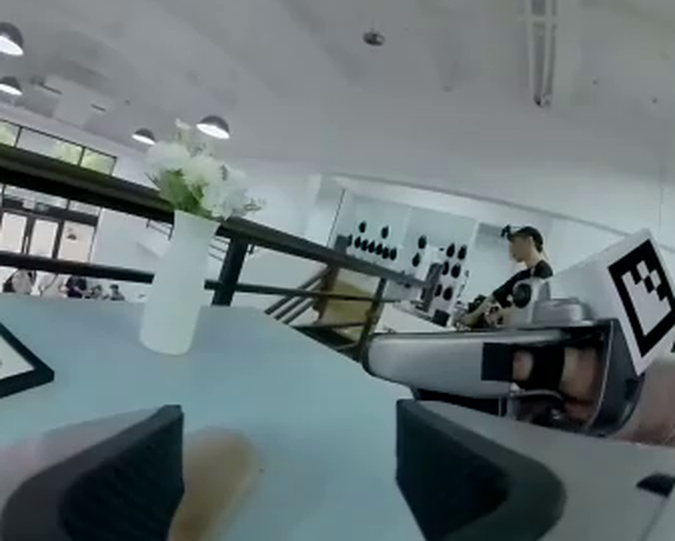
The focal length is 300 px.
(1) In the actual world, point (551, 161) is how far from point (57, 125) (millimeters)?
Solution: 7592 mm
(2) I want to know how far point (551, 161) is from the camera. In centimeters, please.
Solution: 295.7 cm
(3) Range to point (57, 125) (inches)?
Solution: 146.8 in
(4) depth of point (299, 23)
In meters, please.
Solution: 2.883 m
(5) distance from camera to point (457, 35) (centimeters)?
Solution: 259.2 cm
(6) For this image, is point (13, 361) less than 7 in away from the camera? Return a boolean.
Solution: false
